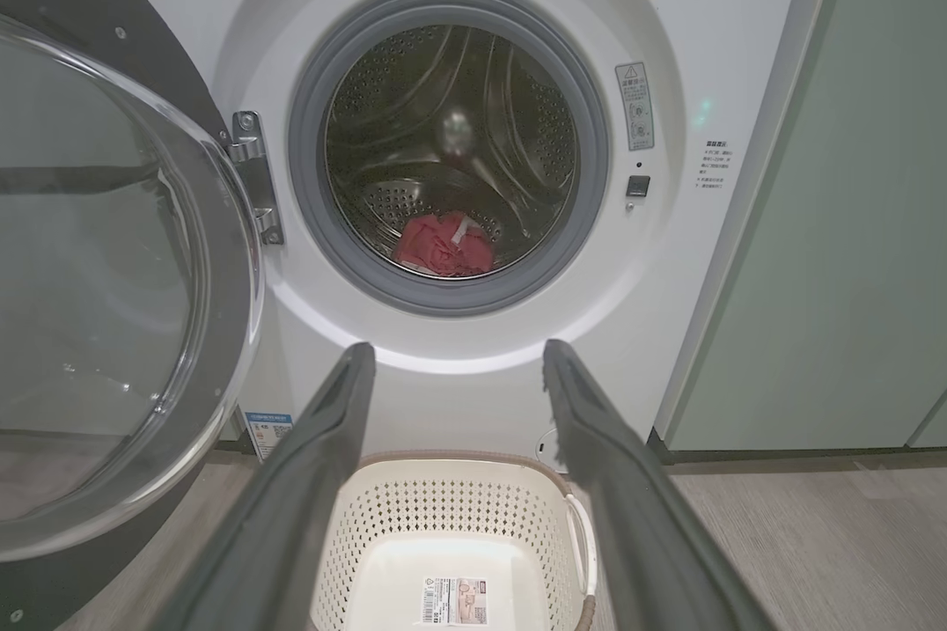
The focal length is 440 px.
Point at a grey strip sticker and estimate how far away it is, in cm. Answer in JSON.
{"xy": [635, 106], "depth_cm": 41.6}
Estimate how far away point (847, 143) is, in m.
0.424
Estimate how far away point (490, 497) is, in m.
0.595
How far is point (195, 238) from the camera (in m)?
0.357
